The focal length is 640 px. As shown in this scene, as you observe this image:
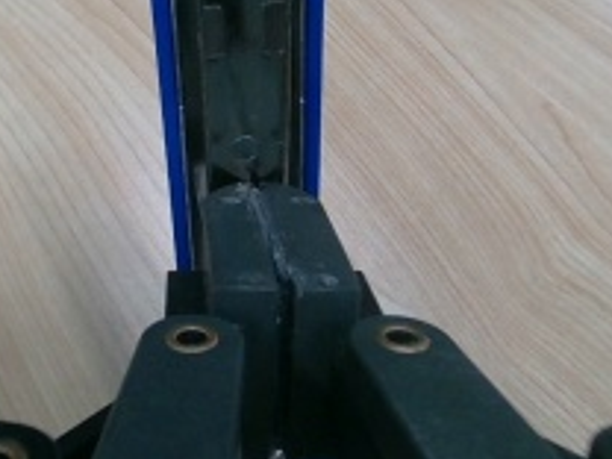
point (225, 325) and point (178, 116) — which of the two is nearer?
point (225, 325)

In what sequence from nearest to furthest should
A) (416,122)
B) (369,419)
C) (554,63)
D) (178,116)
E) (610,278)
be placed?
1. (369,419)
2. (178,116)
3. (610,278)
4. (416,122)
5. (554,63)

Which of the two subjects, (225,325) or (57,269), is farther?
(57,269)

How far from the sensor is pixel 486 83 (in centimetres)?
24.6

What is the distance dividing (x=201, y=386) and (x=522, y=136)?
0.197 meters

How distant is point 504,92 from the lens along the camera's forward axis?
0.244m

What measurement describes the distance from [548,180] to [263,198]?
6.02 inches

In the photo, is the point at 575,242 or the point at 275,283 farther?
the point at 575,242

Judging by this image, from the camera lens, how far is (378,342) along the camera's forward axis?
0.238ft

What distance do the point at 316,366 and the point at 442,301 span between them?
125mm

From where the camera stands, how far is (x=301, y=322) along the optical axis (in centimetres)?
7.8

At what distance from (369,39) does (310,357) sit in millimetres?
196

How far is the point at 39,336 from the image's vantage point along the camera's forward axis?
178 millimetres

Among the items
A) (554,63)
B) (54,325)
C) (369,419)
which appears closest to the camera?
(369,419)

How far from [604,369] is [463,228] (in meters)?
0.055

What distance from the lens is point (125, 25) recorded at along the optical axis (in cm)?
24.5

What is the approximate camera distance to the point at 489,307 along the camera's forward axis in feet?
0.655

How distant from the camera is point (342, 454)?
0.256 ft

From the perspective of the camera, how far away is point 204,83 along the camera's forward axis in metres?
0.099

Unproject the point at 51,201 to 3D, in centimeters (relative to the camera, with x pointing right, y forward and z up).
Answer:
(-8.4, 20.1, 0.9)

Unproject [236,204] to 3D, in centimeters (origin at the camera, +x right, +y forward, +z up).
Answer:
(-1.1, 9.7, 0.4)

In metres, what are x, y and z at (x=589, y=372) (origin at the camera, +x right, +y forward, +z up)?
(0.078, 0.193, -0.039)

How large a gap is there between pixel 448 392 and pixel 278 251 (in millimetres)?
30
